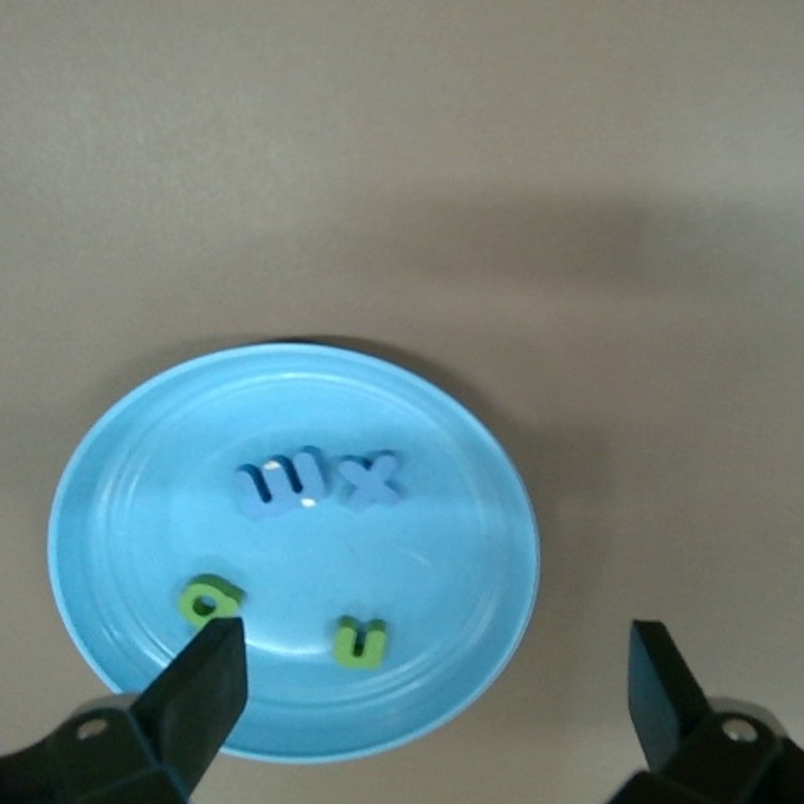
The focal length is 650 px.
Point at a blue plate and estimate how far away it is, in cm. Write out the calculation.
Position in the image: (301, 488)
Opposite edges: (88, 435), (503, 663)
Span in the image = sqrt((503 - 88)^2 + (663 - 435)^2) = 474 px
Real span: about 19.6 cm
Depth = focal length * real span / span in the image = 650 * 19.6 / 474 = 26.9 cm
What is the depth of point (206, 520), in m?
0.28
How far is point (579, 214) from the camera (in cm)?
26.2
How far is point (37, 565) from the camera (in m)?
0.29
